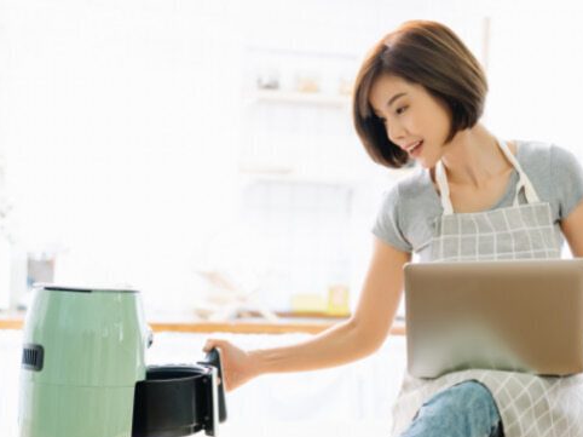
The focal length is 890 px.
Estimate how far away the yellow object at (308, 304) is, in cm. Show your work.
Opposite edges: (290, 303), (327, 303)
Physical size ≈ 16.3 cm
Size in pixels = 327 − 290 = 37 px
Depth = focal length × physical size / size in pixels = 890 × 16.3 / 37 = 392.1 cm
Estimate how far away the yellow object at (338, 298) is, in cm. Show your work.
Opposite edges: (339, 284), (339, 316)
Physical size ≈ 14.5 cm
Size in pixels = 316 − 284 = 32 px
Depth = focal length × physical size / size in pixels = 890 × 14.5 / 32 = 403.3 cm
